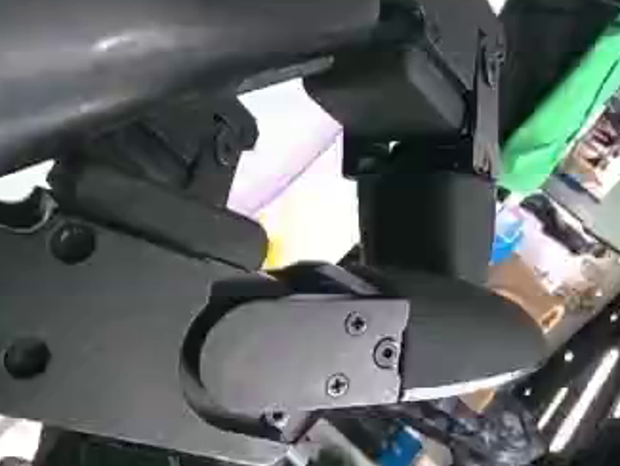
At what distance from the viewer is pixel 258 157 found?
42.0 cm

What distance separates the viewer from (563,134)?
3.196 ft

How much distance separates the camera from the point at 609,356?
4835mm

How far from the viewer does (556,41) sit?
0.900 meters

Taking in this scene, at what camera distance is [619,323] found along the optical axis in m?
5.001

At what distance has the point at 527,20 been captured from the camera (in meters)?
0.908

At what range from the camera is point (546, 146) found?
987mm

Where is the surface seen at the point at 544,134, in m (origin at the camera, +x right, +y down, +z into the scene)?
(0.311, -0.131, 0.974)

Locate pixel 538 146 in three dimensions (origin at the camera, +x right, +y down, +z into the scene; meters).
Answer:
(0.309, -0.118, 0.991)

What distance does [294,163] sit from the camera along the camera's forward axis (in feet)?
1.441

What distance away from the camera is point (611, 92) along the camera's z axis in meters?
1.025
